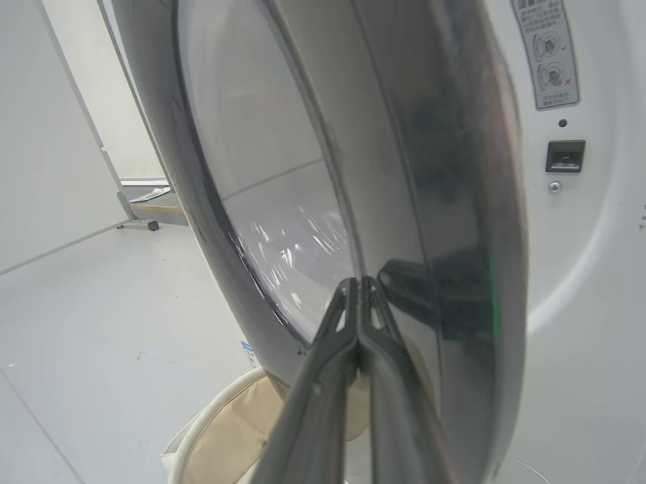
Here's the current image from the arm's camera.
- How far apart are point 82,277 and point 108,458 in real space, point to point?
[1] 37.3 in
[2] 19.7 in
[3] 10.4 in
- 1
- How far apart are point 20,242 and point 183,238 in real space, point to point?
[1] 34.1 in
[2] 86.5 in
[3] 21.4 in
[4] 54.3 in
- 1
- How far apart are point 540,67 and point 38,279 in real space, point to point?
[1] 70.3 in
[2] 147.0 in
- 1
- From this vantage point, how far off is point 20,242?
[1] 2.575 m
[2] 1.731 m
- 2
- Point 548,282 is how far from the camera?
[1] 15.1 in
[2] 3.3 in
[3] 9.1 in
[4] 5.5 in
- 3
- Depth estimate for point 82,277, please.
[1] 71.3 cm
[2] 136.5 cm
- 2
